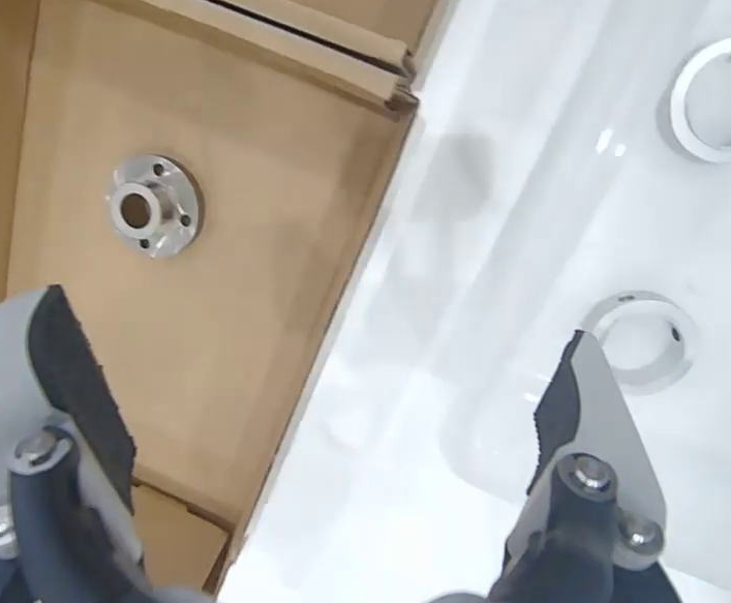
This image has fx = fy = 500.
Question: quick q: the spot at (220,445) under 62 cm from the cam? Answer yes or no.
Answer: Yes

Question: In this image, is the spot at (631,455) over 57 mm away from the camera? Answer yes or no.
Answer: Yes

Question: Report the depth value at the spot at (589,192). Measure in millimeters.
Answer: The camera is 237 mm from the spot at (589,192).

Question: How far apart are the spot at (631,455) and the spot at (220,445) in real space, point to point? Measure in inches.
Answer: Estimated: 10.6 in.

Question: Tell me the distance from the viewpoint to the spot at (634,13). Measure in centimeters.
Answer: It's about 21.2 cm away.

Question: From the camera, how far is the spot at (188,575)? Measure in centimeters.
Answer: Somewhere near 29.5 cm.

